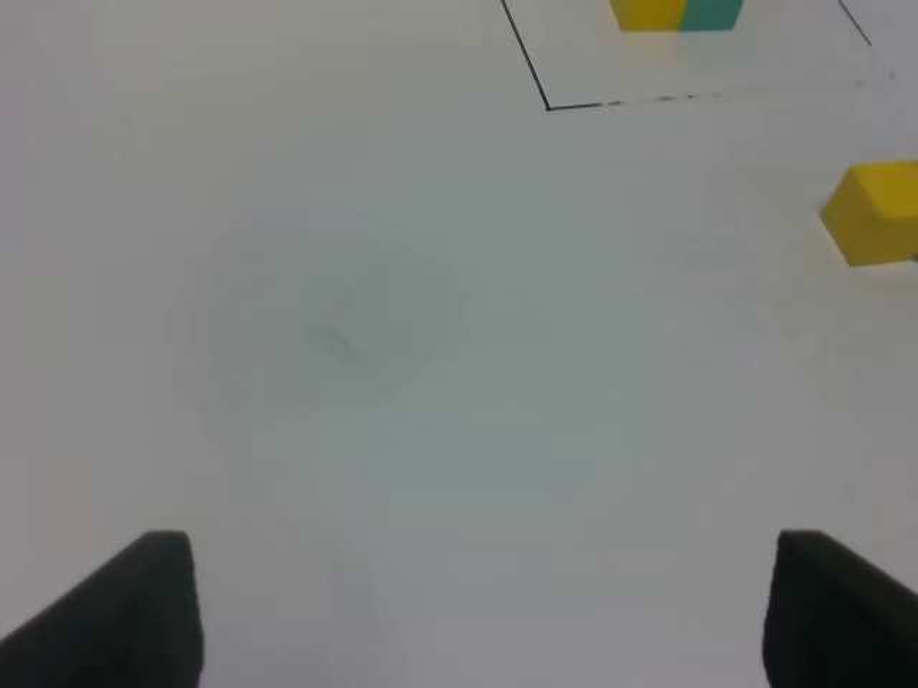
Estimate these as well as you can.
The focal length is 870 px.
Input: Is the yellow block at (871, 211) left or right of the gripper, and by how much?
[A] 201 millimetres to the left
[B] 201 millimetres to the right
Output: [B] 201 millimetres to the right
Input: How far forward until the jaws are level with the yellow block at (871, 211)?
[A] 328 millimetres
[B] 613 millimetres
Output: [A] 328 millimetres
